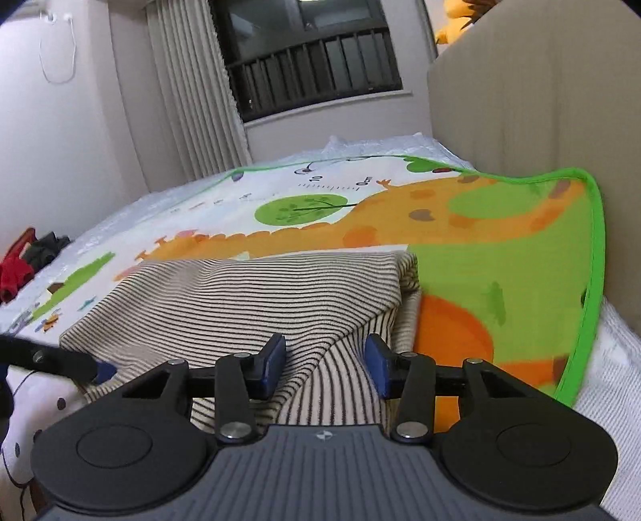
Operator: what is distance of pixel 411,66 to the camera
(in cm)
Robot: 165.0 cm
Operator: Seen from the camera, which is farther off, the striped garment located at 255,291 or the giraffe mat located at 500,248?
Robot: the giraffe mat
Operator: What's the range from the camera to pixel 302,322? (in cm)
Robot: 15.8 cm
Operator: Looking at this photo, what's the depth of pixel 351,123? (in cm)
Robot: 197.5 cm
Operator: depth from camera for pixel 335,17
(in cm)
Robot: 161.9 cm
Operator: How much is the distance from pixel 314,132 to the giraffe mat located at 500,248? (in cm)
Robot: 210.2 cm
